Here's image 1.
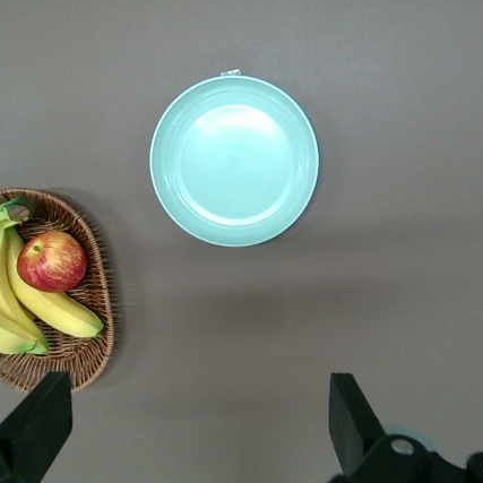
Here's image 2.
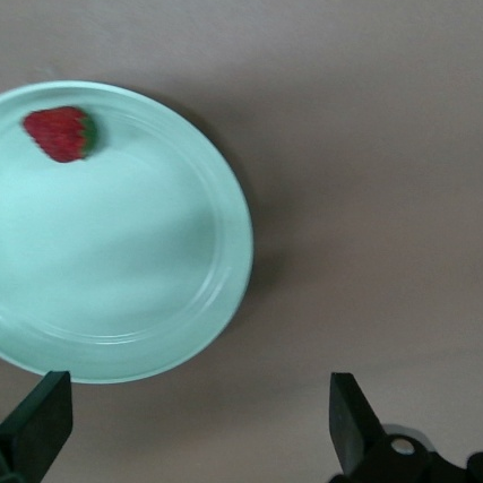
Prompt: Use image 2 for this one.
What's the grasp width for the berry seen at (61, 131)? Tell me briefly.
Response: Approximately 3 cm.

